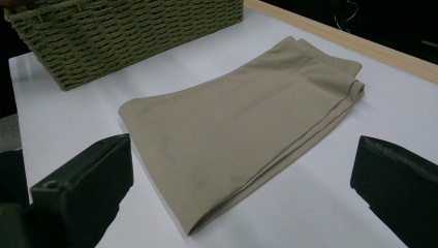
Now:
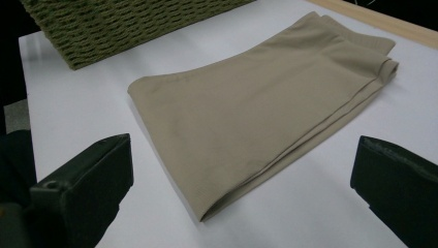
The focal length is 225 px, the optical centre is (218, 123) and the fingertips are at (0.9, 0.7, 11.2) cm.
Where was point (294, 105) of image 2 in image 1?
[275, 123]
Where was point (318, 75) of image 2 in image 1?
[296, 95]
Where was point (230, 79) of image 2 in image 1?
[216, 99]
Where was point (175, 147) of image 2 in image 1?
[164, 165]
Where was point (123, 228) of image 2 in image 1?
[115, 245]
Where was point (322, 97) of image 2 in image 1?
[300, 115]
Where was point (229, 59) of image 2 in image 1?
[214, 80]
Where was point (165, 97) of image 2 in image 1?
[154, 118]
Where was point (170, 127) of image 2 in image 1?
[159, 146]
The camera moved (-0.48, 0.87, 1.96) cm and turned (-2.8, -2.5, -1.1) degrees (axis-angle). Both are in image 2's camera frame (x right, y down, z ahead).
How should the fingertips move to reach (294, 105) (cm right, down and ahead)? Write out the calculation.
Match in image 1: (275, 123)
Lens distortion: small
With the camera's turn undone = (275, 123) rotated by (2.8, 2.5, 1.1) degrees = (286, 113)
Parallax in x = 286 - 294 = -8 px, too small to triangulate
Depth by eye ≈ 25.5 cm
Right of the camera = (x - centre x) * depth / focal length = (294 - 218) * 25.5 / 225 = 8.6 cm
Down from the camera = (y - centre y) * depth / focal length = (105 - 123) * 25.5 / 225 = -2.0 cm
From the fingertips = (right, down, depth) - fingertips = (8.6, -2.0, 25.5) - (0.9, 0.7, 11.2) = (7.7, -2.7, 14.3) cm
Between the fingers? no
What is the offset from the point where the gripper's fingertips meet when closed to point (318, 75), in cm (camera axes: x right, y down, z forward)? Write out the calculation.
Match in image 1: (296, 95)
Lens distortion: small
With the camera's turn undone = (296, 95) rotated by (2.8, 2.5, 1.1) degrees = (308, 85)
Parallax in x = 308 - 318 = -10 px
Pixels from centre = 308 - 218 = 90 px
Depth = (focal length * move right - pixels from centre * move ahead) / parallax = (225 * (-0.48) - 90 * 1.96) / (-10) = (-108 - 176.4) / (-10) = -284.4 / (-10) = 28.4 cm
Right of the camera = (x - centre x) * depth / focal length = (318 - 218) * 28.4 / 225 = 12.6 cm
Down from the camera = (y - centre y) * depth / focal length = (75 - 123) * 28.4 / 225 = -6.1 cm
From the fingertips = (right, down, depth) - fingertips = (12.6, -6.1, 28.4) - (0.9, 0.7, 11.2) = (11.7, -6.8, 17.2) cm
Between the fingers? no
